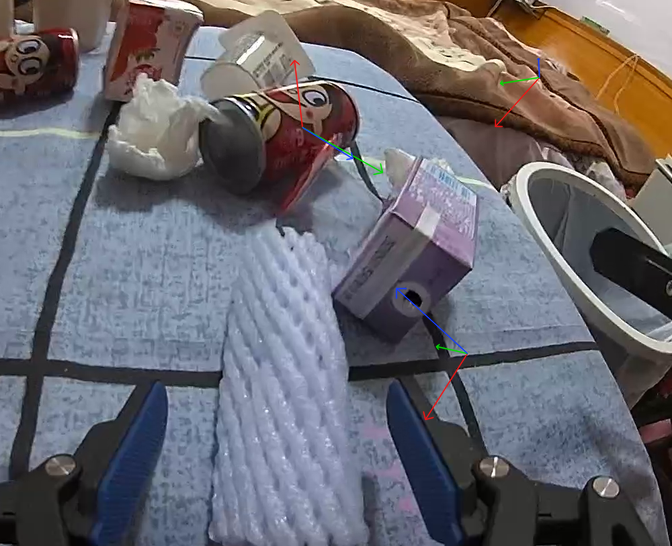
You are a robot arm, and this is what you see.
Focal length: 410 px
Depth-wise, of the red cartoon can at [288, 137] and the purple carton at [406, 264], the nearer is the purple carton.
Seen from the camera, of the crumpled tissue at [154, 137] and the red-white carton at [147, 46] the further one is the red-white carton.
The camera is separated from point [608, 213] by 0.411 metres.
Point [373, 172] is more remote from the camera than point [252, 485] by 0.162 metres.
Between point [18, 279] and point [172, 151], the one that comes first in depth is point [18, 279].
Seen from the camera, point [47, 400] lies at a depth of 0.102 metres.
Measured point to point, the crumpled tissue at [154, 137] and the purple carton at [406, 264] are 0.129 metres apart.
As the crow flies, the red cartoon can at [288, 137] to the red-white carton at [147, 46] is 0.121 metres.
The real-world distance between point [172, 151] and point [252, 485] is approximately 0.153 metres.
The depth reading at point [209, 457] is 0.113 metres.
